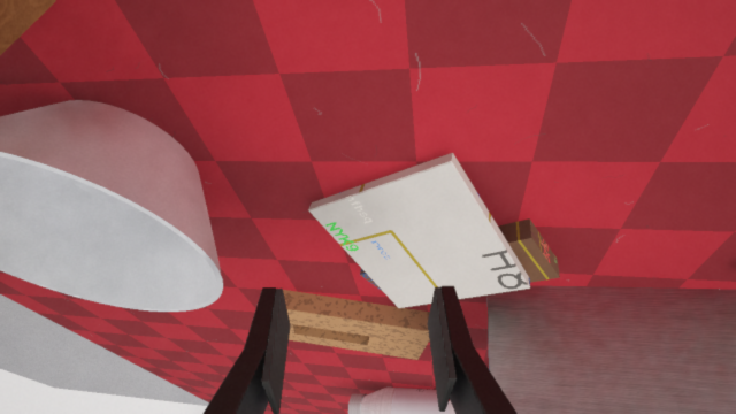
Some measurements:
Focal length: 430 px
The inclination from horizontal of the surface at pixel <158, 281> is 61 deg.
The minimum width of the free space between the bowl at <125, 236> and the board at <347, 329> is 7.9 centimetres.
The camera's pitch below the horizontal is 35 deg.
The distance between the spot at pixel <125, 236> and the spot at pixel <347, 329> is 14.8 centimetres.
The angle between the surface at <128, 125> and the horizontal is 61 deg.
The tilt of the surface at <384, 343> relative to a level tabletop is 0 deg.
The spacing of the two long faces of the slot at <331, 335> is 2.0 centimetres.
